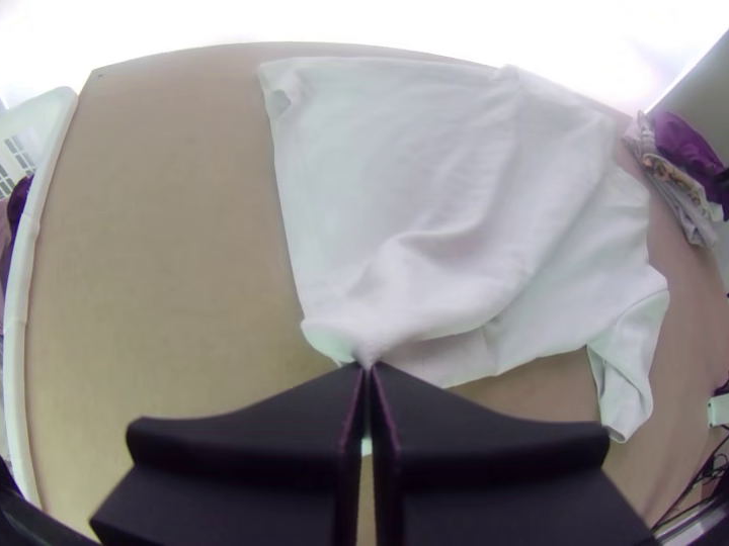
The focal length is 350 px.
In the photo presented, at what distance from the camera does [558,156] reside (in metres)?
0.400

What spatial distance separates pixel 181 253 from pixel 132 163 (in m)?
0.127

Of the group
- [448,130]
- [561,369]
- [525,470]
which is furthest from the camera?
[448,130]

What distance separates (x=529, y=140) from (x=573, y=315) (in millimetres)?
246

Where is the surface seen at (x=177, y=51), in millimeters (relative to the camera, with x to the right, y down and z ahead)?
(-256, -307, 357)

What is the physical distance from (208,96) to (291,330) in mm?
284

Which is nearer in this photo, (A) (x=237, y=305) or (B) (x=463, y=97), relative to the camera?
(A) (x=237, y=305)

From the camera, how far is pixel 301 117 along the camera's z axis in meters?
0.345

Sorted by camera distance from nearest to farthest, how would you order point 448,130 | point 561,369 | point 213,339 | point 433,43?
point 213,339
point 561,369
point 448,130
point 433,43

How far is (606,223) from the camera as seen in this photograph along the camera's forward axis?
37.0cm

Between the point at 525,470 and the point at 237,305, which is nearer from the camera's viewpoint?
the point at 525,470

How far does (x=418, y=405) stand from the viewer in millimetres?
63

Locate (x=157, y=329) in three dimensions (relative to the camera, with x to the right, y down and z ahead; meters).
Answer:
(-0.161, 0.043, 0.235)

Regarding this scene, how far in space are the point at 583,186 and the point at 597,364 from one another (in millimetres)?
221

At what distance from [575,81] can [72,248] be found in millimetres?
883

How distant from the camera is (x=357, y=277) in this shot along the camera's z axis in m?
0.277

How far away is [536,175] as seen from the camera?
37.8 centimetres

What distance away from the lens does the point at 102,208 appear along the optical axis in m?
0.258

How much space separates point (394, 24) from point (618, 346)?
52.7cm

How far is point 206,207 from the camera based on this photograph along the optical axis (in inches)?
11.13

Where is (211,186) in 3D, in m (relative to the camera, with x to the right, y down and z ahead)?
(-0.140, -0.080, 0.292)

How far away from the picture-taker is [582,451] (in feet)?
0.122

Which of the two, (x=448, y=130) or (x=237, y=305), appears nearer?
(x=237, y=305)
